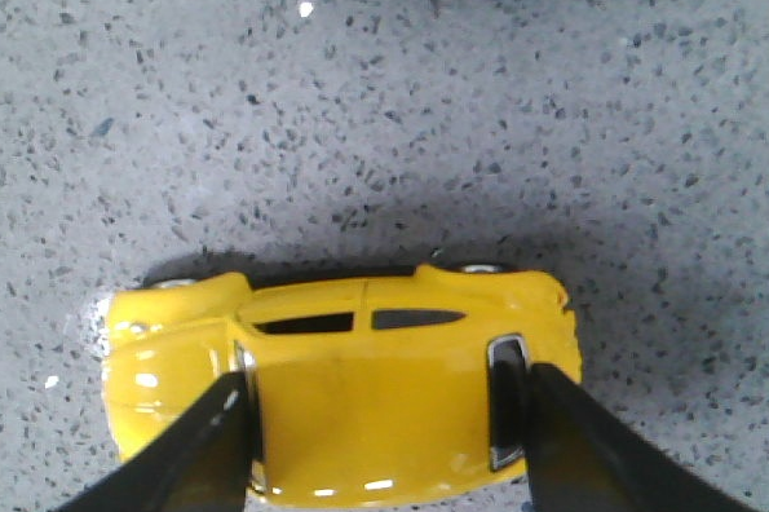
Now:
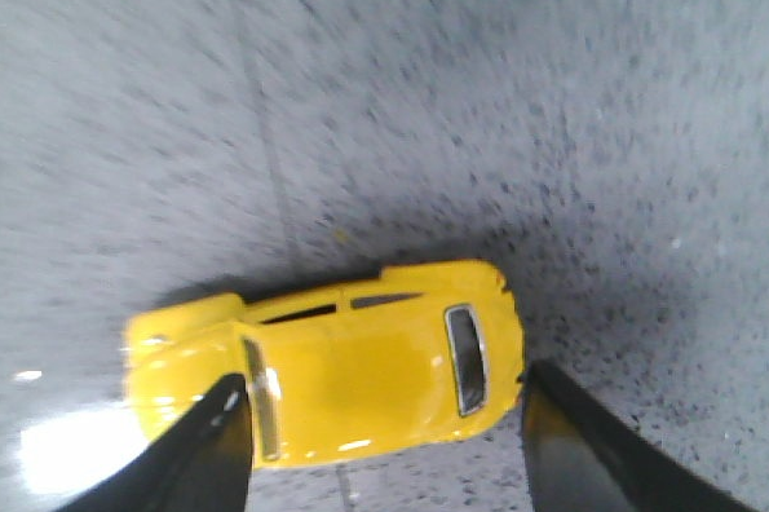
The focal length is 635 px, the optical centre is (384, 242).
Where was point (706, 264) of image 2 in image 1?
out of view
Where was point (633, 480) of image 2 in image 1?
on the gripper
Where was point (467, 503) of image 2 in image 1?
out of view
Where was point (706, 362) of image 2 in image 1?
out of view
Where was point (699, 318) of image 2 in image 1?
out of view
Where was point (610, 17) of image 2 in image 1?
out of view
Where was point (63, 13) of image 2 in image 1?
out of view
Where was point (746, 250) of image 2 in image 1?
out of view
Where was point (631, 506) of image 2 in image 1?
on the gripper
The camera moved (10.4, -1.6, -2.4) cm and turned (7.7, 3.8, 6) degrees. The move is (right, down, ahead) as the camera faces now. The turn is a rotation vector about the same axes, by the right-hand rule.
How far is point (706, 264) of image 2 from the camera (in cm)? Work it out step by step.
Match in image 1: out of view, so can't triangulate
Depth ≈ 19.0 cm
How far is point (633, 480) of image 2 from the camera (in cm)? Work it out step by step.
Match in image 1: it moves with the camera, so can't triangulate
Depth ≈ 7.6 cm
